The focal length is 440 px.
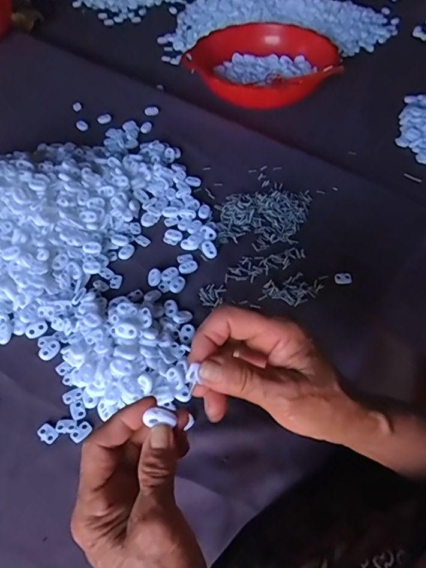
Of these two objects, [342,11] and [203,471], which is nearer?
[203,471]

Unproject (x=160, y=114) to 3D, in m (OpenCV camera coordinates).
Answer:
(-0.087, -0.279, 0.726)

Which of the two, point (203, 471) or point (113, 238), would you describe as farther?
point (113, 238)

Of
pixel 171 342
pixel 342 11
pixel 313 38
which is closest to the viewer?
pixel 171 342

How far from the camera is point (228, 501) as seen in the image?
1.208 ft

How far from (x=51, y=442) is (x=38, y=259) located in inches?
8.04

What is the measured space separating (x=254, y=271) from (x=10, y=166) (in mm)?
330

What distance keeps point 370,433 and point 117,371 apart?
0.761 feet

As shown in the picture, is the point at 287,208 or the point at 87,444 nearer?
the point at 87,444

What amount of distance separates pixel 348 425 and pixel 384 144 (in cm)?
53.9

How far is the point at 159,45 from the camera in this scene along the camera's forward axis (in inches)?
37.11

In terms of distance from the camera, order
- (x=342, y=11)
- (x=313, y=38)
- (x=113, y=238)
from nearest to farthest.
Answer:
(x=113, y=238) → (x=313, y=38) → (x=342, y=11)

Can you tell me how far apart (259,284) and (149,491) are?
30.1 cm

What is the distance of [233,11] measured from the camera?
36.71 inches

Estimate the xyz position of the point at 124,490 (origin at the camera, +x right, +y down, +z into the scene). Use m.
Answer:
(-0.051, 0.119, 0.254)

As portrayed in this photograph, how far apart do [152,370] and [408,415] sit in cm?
22.9

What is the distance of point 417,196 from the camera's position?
23.76 inches

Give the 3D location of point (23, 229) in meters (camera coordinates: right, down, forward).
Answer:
(-0.223, -0.064, 0.516)

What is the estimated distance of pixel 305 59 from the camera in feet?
2.605

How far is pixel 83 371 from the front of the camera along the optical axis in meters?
0.417

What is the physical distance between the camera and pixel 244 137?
2.282 ft

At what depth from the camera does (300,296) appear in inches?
19.27

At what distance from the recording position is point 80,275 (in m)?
0.506
